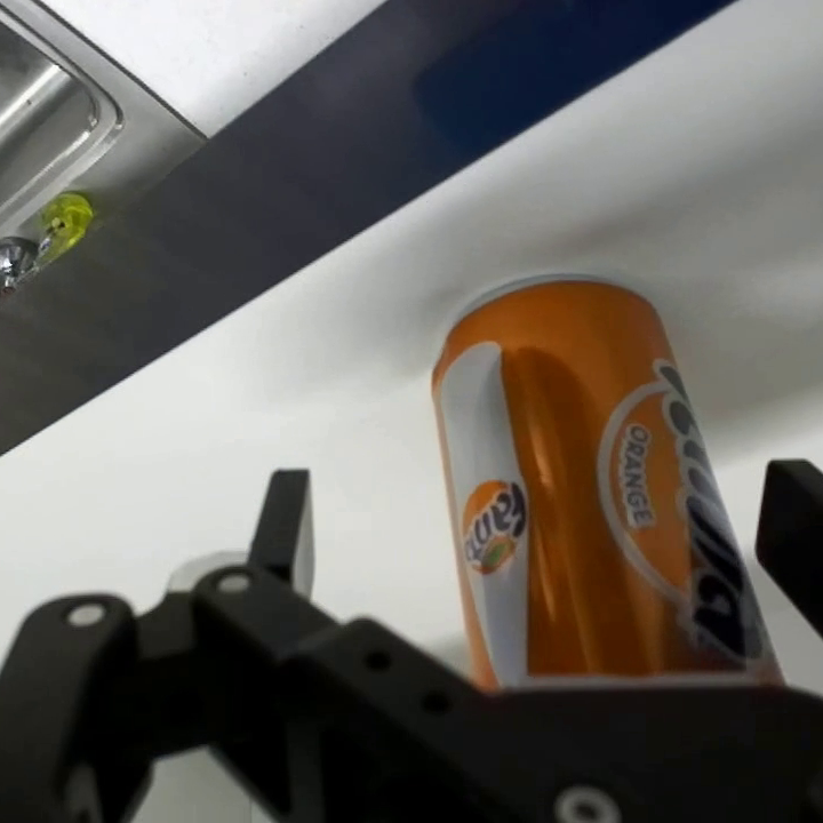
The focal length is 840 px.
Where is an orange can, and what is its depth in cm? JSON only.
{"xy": [602, 575], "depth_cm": 14.7}
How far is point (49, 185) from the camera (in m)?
0.952
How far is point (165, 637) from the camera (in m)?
0.113
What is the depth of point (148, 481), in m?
0.250
